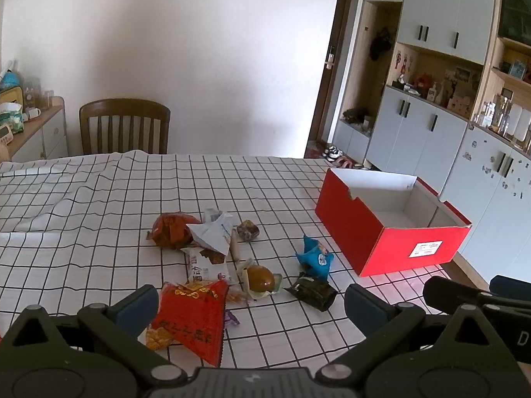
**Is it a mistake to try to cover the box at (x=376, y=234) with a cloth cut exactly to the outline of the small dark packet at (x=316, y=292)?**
yes

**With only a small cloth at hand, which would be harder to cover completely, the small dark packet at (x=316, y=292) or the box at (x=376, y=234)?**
the box

